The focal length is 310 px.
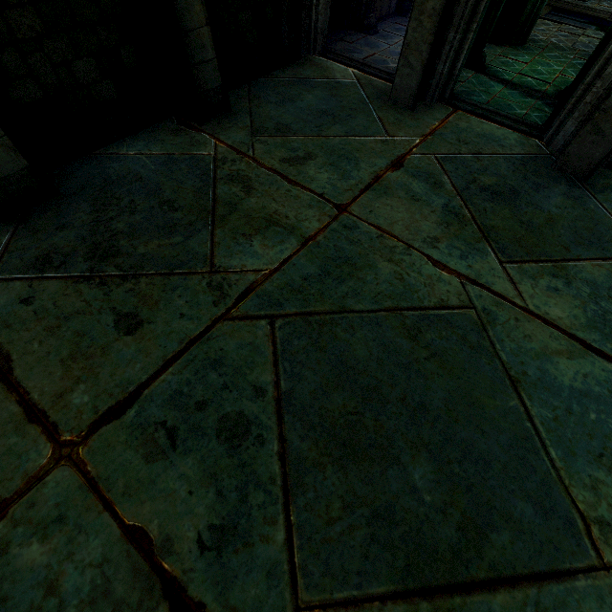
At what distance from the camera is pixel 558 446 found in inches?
109

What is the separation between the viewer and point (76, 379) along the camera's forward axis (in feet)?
9.40

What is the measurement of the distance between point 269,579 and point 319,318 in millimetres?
2199

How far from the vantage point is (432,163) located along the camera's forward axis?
5062 mm

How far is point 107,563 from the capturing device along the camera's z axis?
2.18 meters

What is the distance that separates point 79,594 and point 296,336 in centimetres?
247

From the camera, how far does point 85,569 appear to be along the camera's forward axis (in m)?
2.16

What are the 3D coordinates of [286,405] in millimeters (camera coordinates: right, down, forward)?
(-182, 926, 2836)

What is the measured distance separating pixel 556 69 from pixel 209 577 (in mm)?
12301

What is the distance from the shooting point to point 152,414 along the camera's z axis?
2.74m

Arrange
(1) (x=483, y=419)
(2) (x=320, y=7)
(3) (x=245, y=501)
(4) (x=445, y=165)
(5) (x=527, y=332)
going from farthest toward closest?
(2) (x=320, y=7) → (4) (x=445, y=165) → (5) (x=527, y=332) → (1) (x=483, y=419) → (3) (x=245, y=501)

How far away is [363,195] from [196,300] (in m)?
2.84

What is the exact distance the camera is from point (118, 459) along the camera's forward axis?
2.53 meters

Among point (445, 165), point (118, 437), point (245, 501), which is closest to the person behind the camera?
point (245, 501)

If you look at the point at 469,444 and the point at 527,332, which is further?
the point at 527,332

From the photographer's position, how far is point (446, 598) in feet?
7.14

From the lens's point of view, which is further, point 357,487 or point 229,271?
point 229,271

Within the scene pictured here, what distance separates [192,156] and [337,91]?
3490mm

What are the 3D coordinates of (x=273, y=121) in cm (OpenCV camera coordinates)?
(-58, -332, 551)

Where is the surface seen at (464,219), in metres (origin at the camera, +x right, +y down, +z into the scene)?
(2.26, -1.23, 4.36)

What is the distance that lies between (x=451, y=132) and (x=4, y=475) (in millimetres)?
7538

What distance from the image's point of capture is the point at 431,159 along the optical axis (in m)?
5.14

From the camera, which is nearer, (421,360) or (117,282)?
(421,360)
